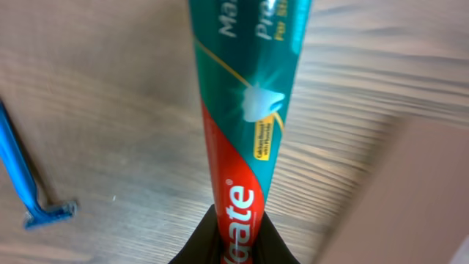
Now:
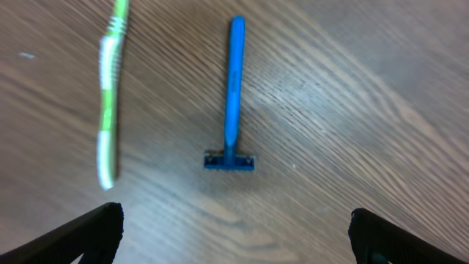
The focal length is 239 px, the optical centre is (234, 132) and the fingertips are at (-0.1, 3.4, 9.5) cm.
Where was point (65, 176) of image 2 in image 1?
out of view
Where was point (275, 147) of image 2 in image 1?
[90, 187]
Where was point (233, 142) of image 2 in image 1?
[32, 202]
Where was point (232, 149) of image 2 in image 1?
[35, 208]
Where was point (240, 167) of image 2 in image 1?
[58, 218]
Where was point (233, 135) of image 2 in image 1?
[28, 196]
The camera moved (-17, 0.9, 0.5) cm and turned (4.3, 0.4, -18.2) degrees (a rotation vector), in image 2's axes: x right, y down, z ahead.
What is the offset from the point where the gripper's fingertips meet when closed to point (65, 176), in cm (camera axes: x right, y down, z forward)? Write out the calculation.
Same point in image 1: out of view, so can't triangulate
Depth ≈ 19.7 cm
Right of the camera ≈ -14.2 cm
Down from the camera ≈ 3.7 cm
From the fingertips = (right, down, depth) - fingertips = (-14.2, 3.7, 19.7) - (-0.1, 3.4, 9.5) = (-14.1, 0.3, 10.2) cm
Is that point where the fingertips would close? no
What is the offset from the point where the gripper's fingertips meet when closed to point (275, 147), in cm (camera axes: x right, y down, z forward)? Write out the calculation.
Same point in image 1: (90, 187)
Lens distortion: small
Corrected for the turn = (90, 187) rotated by (-4.3, -0.4, 18.2) degrees = (73, 157)
Shift in x = 73 - 275 = -202 px
Pixels from centre = 73 - 234 = -161 px
Depth = (focal length · move right - pixels from centre · move ahead) / shift = (239 · (-17) - (-161) · 0.5) / (-202) = (-4063 - (-80.5)) / (-202) = -3982.5 / (-202) = 19.7 cm
Right of the camera = (x - centre x) · depth / focal length = (275 - 234) · 19.7 / 239 = 3.4 cm
Down from the camera = (y - centre y) · depth / focal length = (147 - 132) · 19.7 / 239 = 1.2 cm
From the fingertips = (right, down, depth) - fingertips = (3.4, 1.2, 19.7) - (-0.1, 3.4, 9.5) = (3.5, -2.2, 10.2) cm
Is that point where the fingertips would close? no
